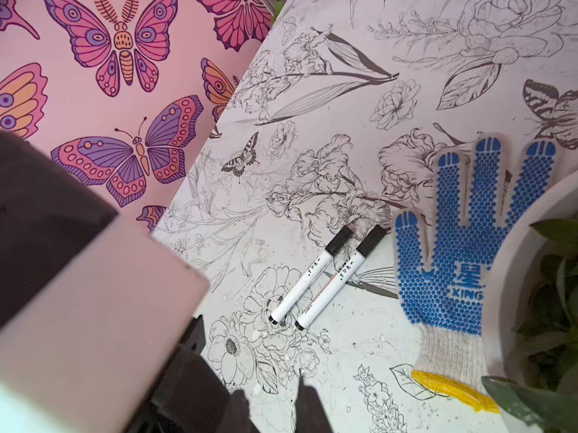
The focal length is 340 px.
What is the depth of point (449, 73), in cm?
38.6
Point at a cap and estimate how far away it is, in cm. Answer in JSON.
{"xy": [342, 236], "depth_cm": 38.5}
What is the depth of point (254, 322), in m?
0.435
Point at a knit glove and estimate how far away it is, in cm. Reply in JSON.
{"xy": [441, 293], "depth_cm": 30.2}
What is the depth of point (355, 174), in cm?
41.9
